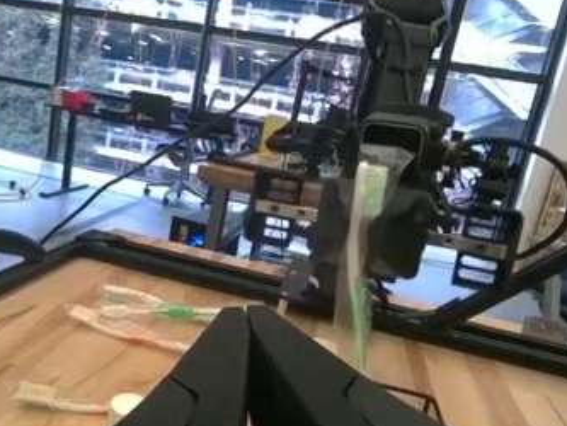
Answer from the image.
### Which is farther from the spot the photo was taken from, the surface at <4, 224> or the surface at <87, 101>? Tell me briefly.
The surface at <87, 101> is the farther one.

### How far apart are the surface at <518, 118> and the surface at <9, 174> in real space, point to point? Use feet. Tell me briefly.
13.5 feet

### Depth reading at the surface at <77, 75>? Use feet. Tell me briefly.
Around 15.3 feet.

